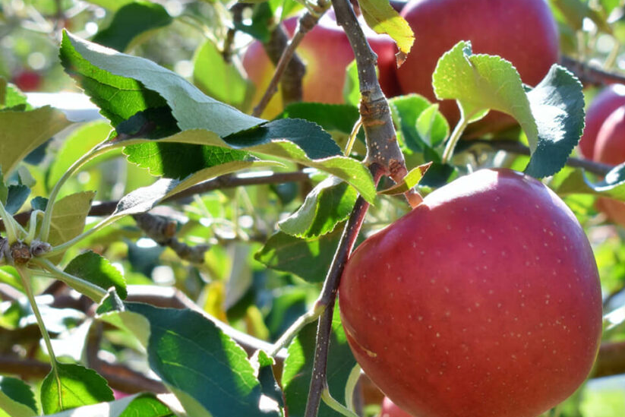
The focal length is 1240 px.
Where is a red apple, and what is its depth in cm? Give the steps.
Location: (475, 304)
Edges: (384, 391), (573, 216)
Size in pixels = sqrt((573 - 384)^2 + (391 - 216)^2) = 258 px
Real size: about 7.7 cm
Depth = focal length * real size / size in pixels = 1240 * 7.7 / 258 = 37.0 cm
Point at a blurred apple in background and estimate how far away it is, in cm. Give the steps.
Location: (322, 63)
Edges: (246, 71), (393, 55)
Size in pixels = sqrt((393 - 246)^2 + (71 - 55)^2) = 148 px
Real size: about 7.0 cm
Depth = focal length * real size / size in pixels = 1240 * 7.0 / 148 = 58.6 cm
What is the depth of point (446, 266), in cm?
36.7
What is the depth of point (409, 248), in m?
0.370
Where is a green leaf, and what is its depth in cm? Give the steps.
Location: (259, 144)
Edges: (128, 146), (366, 168)
Size in pixels = sqrt((366 - 128)^2 + (168 - 146)^2) = 239 px
Real size: about 6.9 cm
Depth = focal length * real size / size in pixels = 1240 * 6.9 / 239 = 35.8 cm
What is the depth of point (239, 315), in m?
0.681
